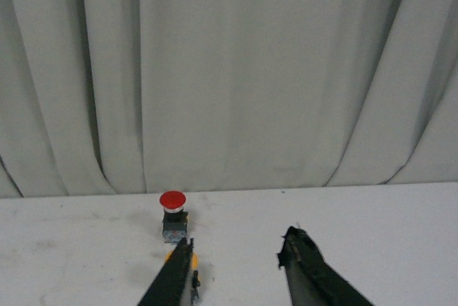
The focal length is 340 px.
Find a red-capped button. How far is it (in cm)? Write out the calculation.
Pixel: (173, 199)
Edges: (159, 201), (185, 201)
Apparent span = 185 − 159 = 26 px
Physical span ≈ 3.6 cm
Depth = focal length × physical span ÷ apparent span = 340 × 3.6 ÷ 26 = 47.1 cm
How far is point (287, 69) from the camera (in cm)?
47.7
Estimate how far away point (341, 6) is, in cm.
43.4
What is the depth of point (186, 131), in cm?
52.6
